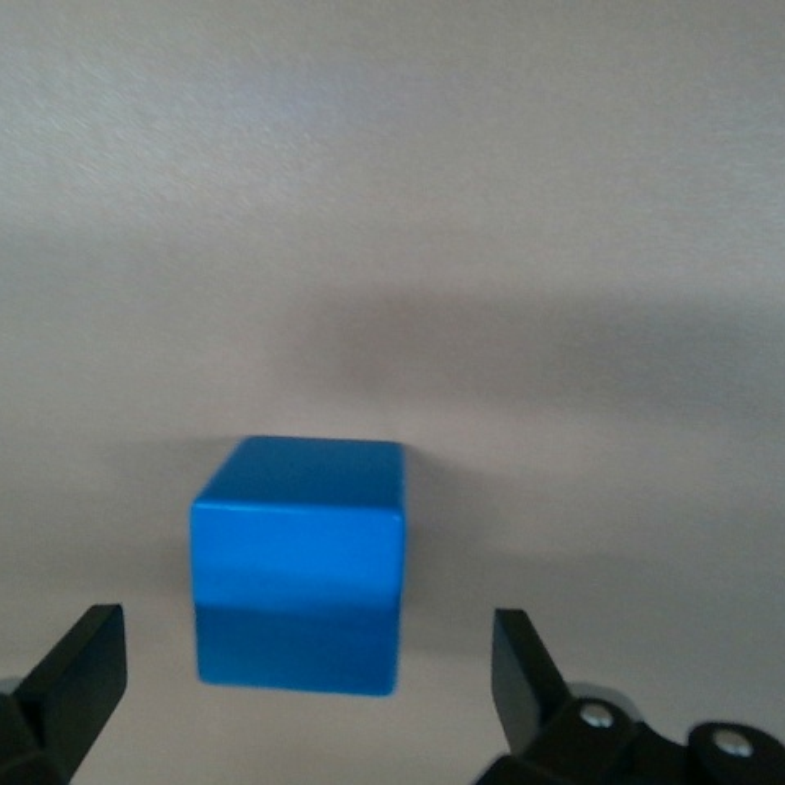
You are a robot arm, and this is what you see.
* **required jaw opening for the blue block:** 2 inches
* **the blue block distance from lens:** 6 inches
